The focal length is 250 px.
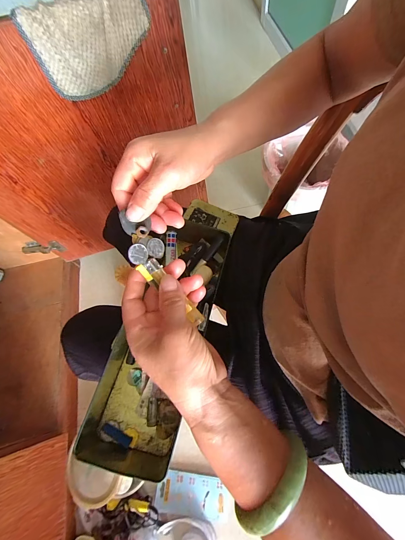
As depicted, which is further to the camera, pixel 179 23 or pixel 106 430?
pixel 179 23

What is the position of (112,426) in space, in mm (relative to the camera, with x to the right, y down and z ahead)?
(-108, 189, 332)

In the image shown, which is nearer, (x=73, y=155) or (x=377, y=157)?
(x=377, y=157)

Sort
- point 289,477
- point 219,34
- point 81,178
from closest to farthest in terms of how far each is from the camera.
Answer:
point 289,477
point 81,178
point 219,34

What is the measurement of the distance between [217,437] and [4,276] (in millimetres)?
929

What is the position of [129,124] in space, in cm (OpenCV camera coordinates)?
(-14.3, -29.0, 49.0)

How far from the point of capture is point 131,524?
0.632m

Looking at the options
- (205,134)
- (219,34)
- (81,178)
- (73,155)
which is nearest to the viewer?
(205,134)

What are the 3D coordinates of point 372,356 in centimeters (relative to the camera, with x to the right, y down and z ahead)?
(11.7, 5.8, 17.1)

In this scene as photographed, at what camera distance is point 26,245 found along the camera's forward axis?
0.767m

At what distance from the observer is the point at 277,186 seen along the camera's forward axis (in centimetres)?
45.1

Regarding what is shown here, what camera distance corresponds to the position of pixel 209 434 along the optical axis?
0.193 m

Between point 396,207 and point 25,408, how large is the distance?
90.2 cm

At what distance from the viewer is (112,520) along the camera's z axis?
68.3 centimetres

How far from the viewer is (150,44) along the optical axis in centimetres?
38.3

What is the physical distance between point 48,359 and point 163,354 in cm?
71.3

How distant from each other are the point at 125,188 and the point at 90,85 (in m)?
0.306

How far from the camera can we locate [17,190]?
0.566 m

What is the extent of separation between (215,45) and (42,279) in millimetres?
1690

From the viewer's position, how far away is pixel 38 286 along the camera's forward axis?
0.846 meters

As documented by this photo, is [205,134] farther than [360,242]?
Yes

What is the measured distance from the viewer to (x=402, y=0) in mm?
167

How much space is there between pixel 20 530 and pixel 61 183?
0.681 meters
